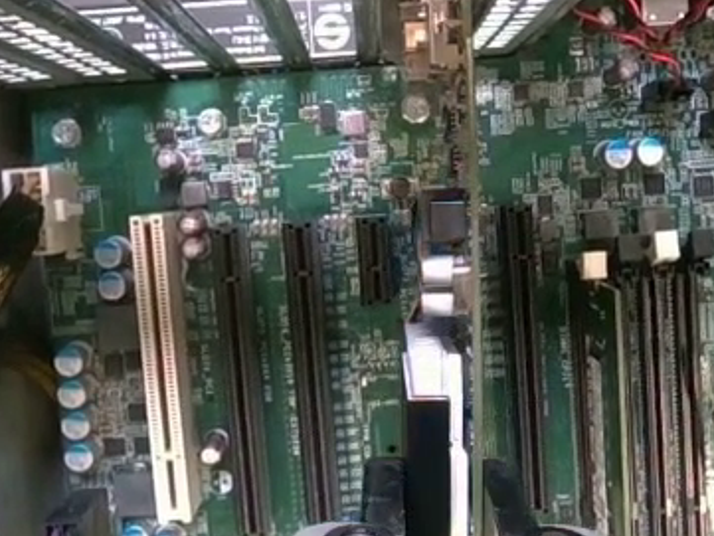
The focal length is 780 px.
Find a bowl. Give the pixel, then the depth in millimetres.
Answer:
I don't see a bowl.
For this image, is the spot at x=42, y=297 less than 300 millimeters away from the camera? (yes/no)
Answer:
Yes.
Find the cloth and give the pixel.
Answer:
I'd need a view that shows the cloth, and this one doesn't.
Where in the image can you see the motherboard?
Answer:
x=303, y=157
